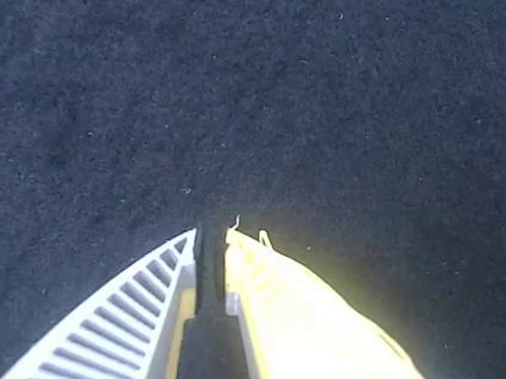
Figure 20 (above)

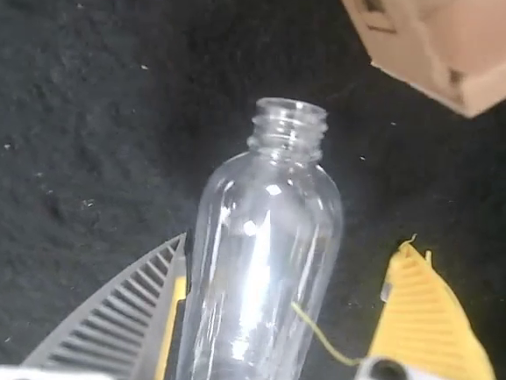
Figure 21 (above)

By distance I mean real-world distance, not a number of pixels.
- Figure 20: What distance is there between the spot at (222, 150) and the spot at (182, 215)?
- approx. 2.5 cm
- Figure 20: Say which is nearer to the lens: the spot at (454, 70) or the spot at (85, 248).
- the spot at (85, 248)
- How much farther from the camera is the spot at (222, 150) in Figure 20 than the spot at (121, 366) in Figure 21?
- 9.3 cm
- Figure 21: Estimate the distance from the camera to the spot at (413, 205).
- approx. 14.3 cm
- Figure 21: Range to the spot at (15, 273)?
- approx. 15.1 cm
